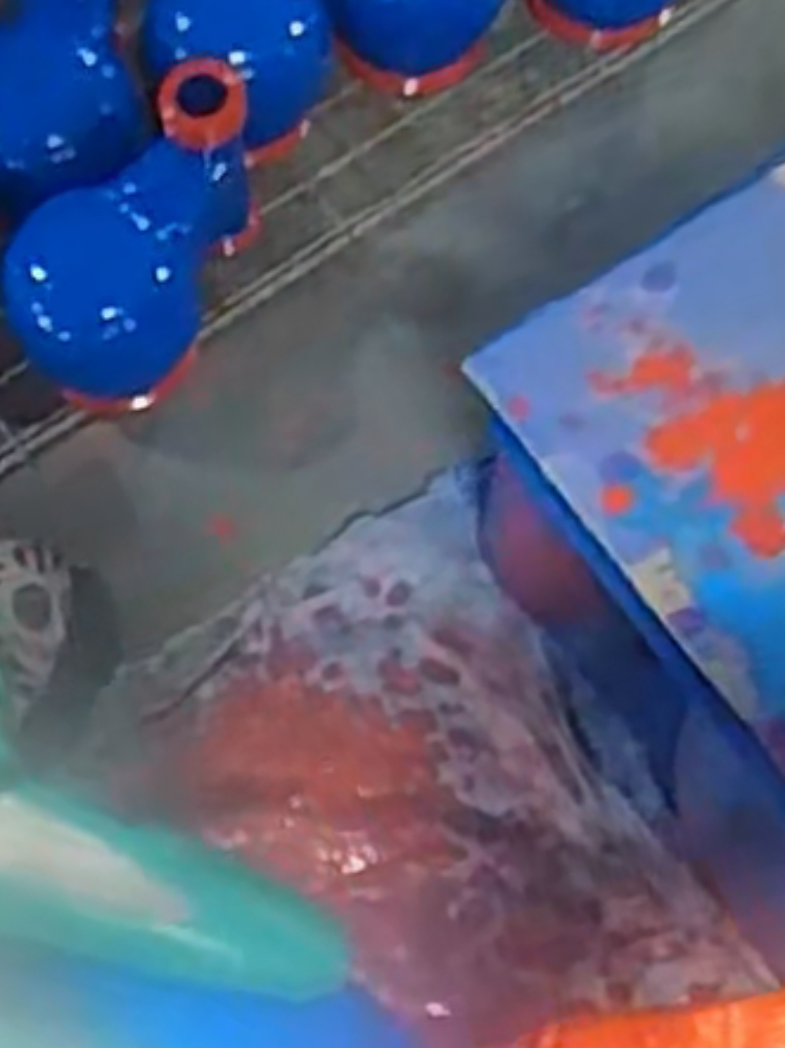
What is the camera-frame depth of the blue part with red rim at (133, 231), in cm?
76.2
